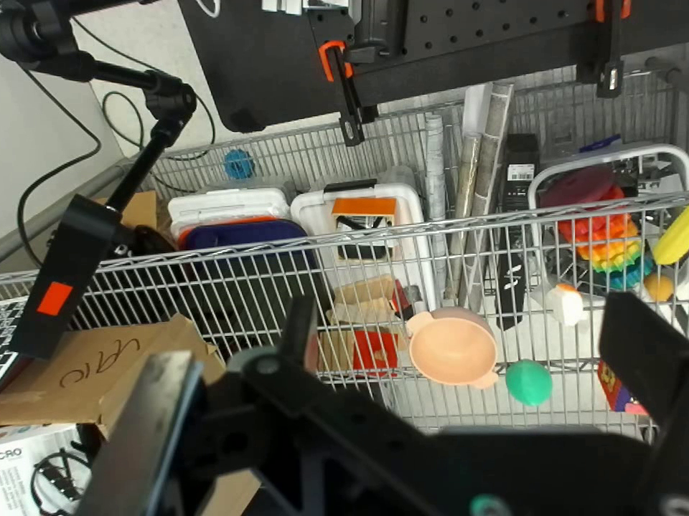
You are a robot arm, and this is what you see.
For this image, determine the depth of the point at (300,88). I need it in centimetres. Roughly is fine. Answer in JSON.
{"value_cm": 60}
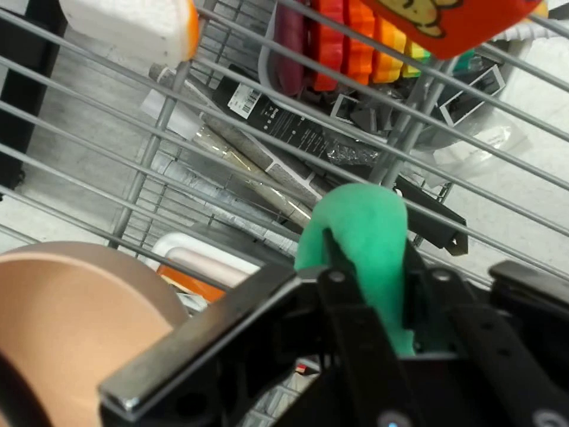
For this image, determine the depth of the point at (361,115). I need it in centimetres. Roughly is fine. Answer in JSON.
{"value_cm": 66}
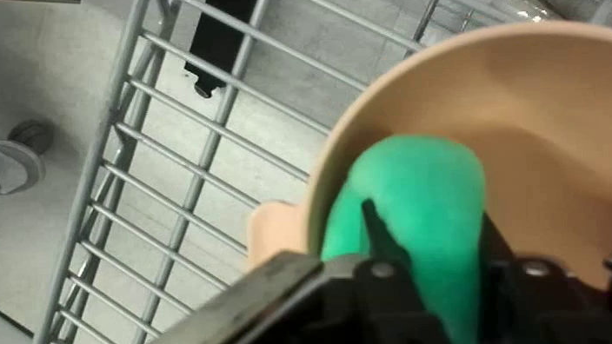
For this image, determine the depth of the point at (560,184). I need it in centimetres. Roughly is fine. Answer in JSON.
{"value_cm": 19}
